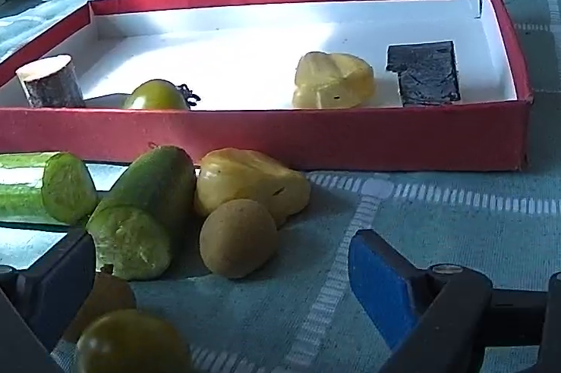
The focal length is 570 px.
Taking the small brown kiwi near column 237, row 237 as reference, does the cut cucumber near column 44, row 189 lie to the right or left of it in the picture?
Left
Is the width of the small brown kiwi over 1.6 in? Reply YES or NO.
NO
